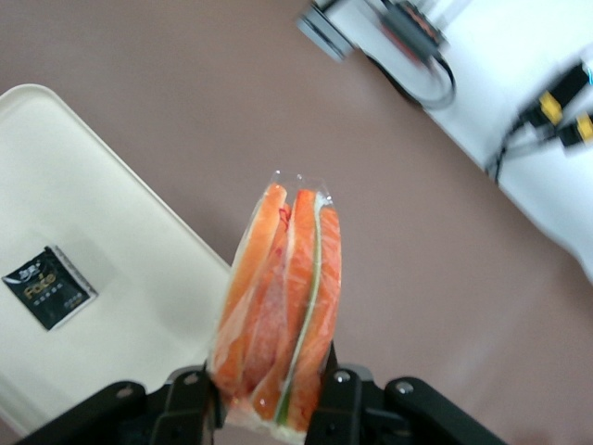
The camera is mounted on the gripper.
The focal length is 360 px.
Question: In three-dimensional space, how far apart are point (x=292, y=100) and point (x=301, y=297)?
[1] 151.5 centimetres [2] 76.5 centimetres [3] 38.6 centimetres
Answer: 3

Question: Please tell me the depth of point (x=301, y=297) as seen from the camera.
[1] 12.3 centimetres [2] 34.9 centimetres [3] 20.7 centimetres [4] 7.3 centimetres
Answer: 1

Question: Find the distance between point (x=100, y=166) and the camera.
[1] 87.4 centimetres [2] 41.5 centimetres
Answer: 2

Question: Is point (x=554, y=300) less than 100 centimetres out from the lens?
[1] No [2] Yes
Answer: 2

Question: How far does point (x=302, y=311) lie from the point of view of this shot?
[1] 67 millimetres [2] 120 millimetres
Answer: 2

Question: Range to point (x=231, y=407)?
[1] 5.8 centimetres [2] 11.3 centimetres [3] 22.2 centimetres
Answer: 2

